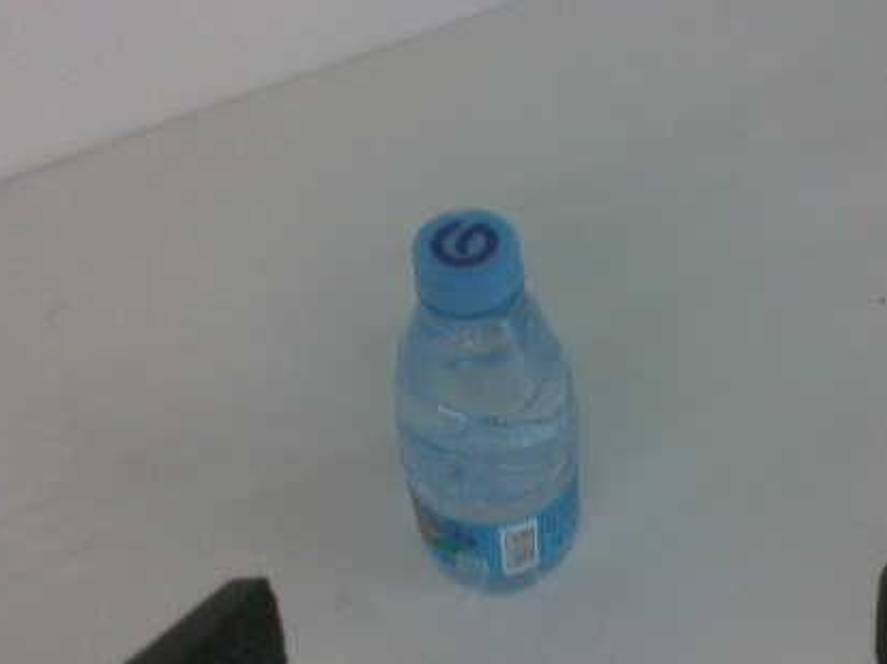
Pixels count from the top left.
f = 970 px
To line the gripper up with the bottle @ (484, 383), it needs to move 2.6cm to the left.
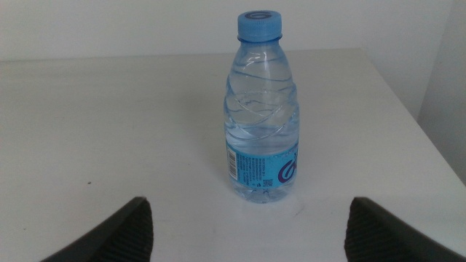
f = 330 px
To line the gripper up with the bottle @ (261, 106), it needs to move 1.4cm to the right.
